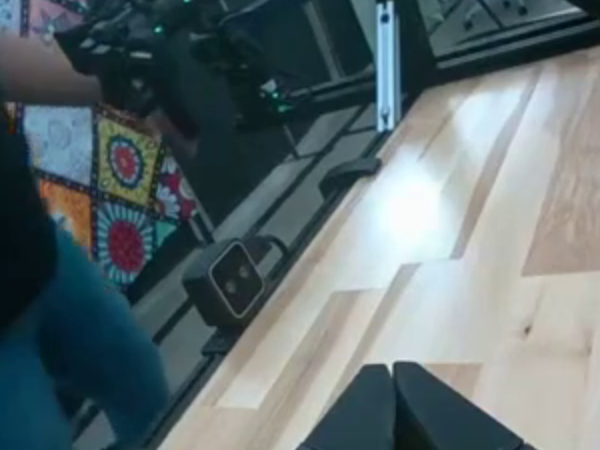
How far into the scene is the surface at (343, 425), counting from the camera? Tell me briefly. The surface at (343, 425) sits 7.7 centimetres from the camera.
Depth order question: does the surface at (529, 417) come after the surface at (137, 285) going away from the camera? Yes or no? no
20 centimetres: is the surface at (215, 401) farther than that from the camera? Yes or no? yes
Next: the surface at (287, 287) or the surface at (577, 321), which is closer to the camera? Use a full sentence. Of the surface at (287, 287) and the surface at (577, 321), nearest the camera position is the surface at (577, 321).
